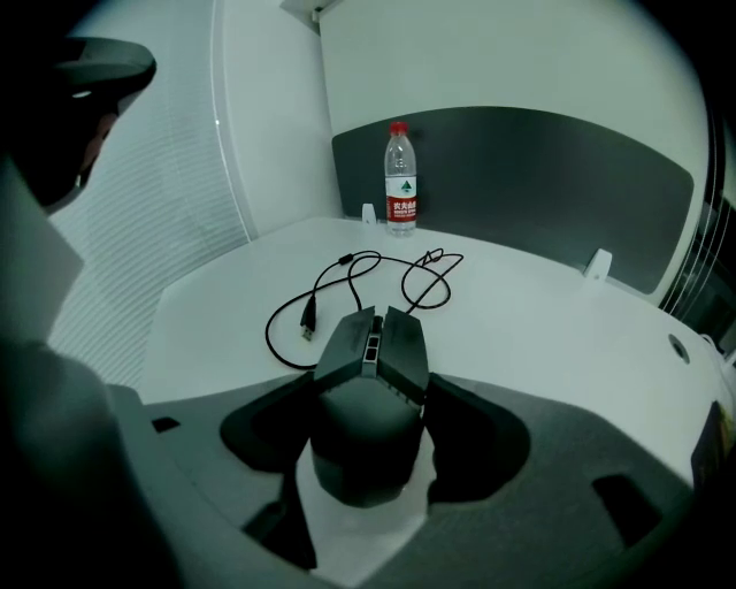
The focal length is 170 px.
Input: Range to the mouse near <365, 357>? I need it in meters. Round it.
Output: 0.10
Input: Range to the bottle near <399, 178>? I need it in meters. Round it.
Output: 0.28
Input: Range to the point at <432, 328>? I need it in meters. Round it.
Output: 0.16
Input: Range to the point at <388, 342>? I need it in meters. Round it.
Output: 0.10
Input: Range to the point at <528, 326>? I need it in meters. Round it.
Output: 0.14
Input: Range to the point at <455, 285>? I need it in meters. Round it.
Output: 0.21
